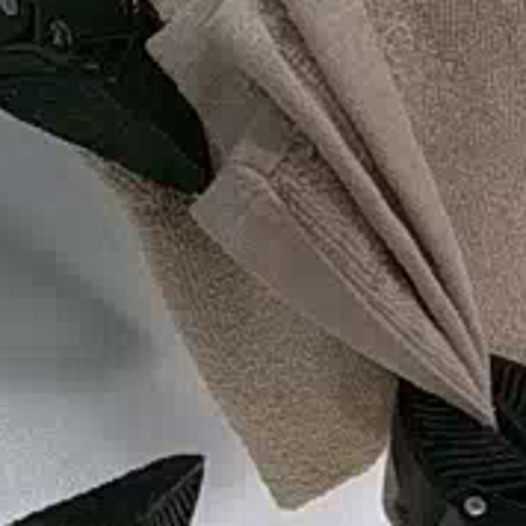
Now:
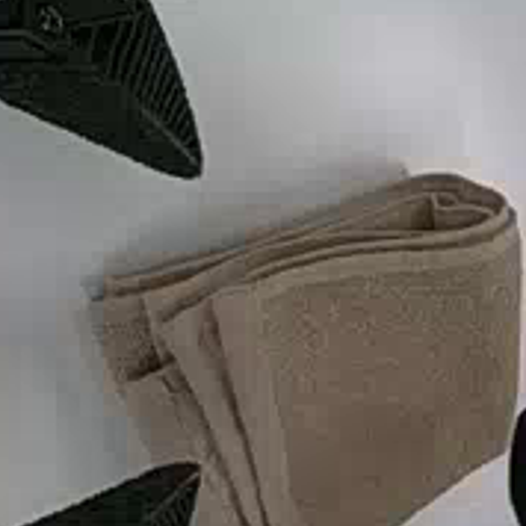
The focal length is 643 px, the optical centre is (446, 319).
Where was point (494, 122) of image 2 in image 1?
out of view
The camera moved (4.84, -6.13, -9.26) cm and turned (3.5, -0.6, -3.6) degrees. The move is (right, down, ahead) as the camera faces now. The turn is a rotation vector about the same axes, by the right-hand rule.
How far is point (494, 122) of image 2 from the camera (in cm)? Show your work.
In image 1: out of view, so can't triangulate
Depth by eye ~ 37.9 cm
